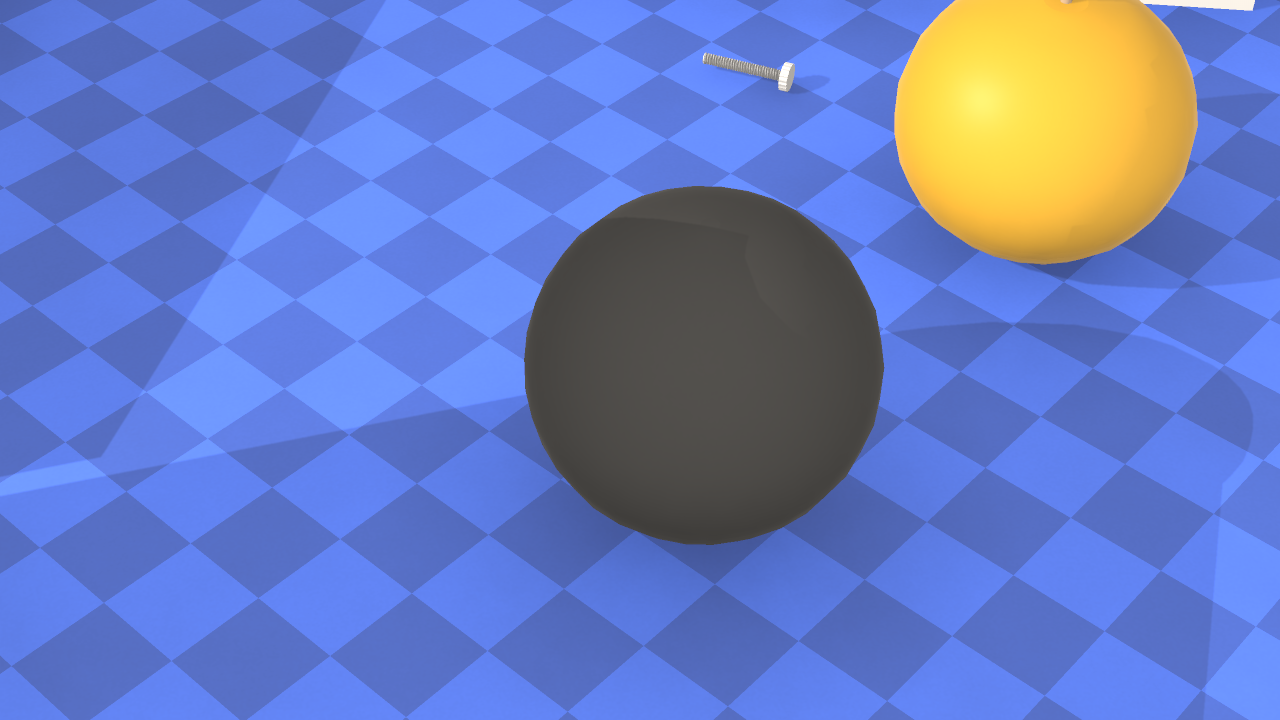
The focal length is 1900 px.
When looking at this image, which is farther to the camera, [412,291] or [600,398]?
[412,291]

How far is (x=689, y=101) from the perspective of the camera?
0.475 meters

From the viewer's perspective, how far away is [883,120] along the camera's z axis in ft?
1.544

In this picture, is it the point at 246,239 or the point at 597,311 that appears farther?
the point at 246,239

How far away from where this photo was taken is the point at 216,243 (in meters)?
0.431

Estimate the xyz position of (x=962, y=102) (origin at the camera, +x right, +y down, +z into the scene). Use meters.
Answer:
(0.067, -0.054, 0.396)

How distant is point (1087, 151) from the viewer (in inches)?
15.33

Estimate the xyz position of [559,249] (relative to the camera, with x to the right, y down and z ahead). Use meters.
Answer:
(-0.018, -0.025, 0.431)

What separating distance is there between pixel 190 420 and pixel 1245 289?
232mm

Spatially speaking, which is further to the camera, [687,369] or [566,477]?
[566,477]

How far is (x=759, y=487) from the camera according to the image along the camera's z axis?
1.083 ft

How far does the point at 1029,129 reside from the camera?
0.390 meters

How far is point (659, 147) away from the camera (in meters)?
0.461

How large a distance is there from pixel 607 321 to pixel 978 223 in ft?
0.374

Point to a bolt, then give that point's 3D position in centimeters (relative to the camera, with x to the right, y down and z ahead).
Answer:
[755, 69], at (2.9, -7.3, 47.9)

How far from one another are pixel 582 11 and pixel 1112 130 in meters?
0.168

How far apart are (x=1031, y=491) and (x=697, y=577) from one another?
0.071 m

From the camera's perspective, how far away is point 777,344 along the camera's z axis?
1.059 ft
